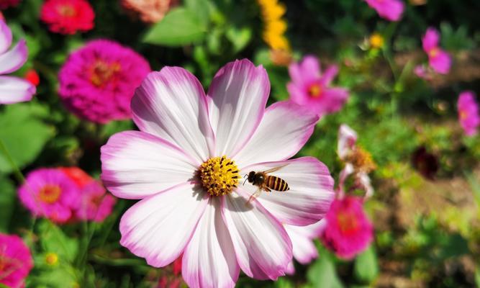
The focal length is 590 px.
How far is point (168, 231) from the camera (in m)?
0.183
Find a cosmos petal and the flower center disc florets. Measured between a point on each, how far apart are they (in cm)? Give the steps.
Cosmos petal: pixel (237, 104), depth ≈ 19.3 cm
Flower center disc florets: pixel (219, 176), depth ≈ 19.5 cm
Gap across the image ≈ 2.4 cm
Depth gap = 19.5 - 19.3 = 0.2 cm
Total distance = sqrt(gap across the image^2 + depth gap^2) = sqrt(2.4^2 + 0.2^2) = 2.4 cm
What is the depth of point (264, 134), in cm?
19.7
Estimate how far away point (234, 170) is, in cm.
20.0
